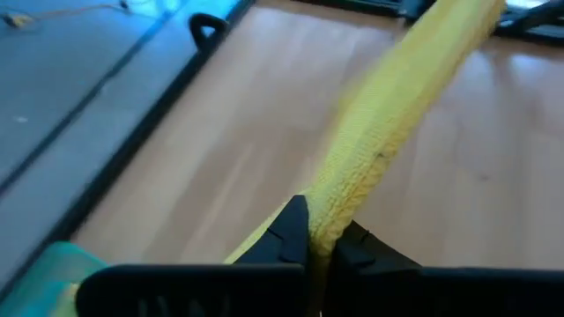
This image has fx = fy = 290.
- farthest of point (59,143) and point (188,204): point (59,143)
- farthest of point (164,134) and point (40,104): point (40,104)
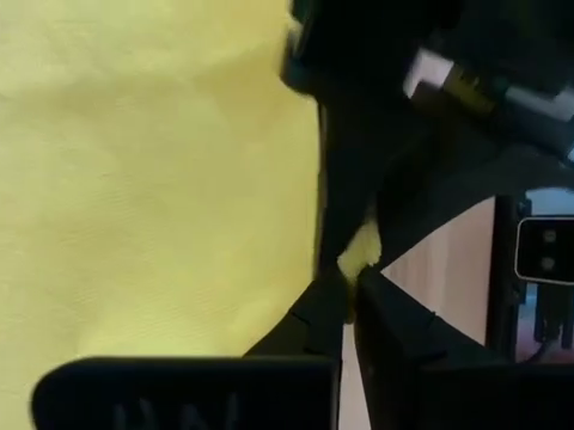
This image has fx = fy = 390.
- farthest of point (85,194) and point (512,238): point (512,238)
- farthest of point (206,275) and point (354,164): point (206,275)
